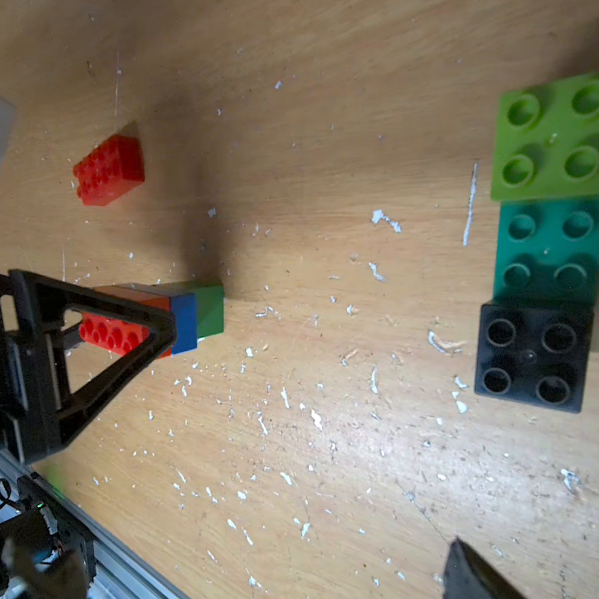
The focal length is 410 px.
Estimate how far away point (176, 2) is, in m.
0.26
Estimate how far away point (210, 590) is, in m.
0.34
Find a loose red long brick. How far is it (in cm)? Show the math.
Position in the image: (110, 168)
Edges: (97, 146), (127, 192)
Size in pixels = √((127 − 97)² + (192 − 146)²) = 55 px
Actual size ≈ 4.0 cm
Distance = focal length × actual size ÷ size in pixels = 410 × 4.0 ÷ 55 = 29.8 cm
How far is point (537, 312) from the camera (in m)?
0.13
